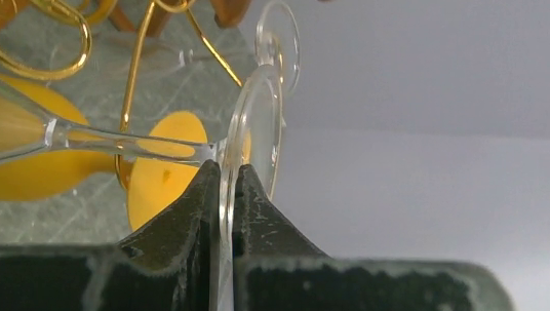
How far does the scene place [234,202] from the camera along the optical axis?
109mm

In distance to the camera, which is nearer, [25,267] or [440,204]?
[25,267]

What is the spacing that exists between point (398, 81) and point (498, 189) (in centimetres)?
30.3

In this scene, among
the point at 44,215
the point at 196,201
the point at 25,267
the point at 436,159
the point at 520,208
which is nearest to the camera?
the point at 25,267

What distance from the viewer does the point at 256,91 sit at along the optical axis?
0.147 m

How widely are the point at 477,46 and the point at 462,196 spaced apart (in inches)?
12.83

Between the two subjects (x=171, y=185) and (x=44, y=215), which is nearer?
(x=171, y=185)

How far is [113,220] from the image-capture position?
25.31 inches

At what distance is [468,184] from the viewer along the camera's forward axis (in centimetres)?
97.6

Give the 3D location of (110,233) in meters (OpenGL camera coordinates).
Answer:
(-0.240, -0.113, -0.640)

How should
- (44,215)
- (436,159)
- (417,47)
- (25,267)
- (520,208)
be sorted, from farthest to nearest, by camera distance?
(436,159) > (520,208) > (417,47) > (44,215) > (25,267)

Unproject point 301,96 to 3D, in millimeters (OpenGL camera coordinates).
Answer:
(62, 145, -1083)

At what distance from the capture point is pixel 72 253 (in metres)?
0.035

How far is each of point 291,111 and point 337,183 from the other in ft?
0.718

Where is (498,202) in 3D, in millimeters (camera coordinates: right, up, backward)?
(454, -94, -936)

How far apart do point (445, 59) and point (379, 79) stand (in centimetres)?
14.7

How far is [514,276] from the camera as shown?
33.75 inches

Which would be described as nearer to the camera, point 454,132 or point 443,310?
point 443,310

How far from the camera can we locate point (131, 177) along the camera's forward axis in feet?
0.696

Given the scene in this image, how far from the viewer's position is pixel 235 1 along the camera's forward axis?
59.8cm

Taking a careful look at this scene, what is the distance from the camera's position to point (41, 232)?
0.534 m

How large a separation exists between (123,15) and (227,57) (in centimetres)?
31.7

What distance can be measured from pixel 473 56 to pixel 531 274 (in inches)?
16.25
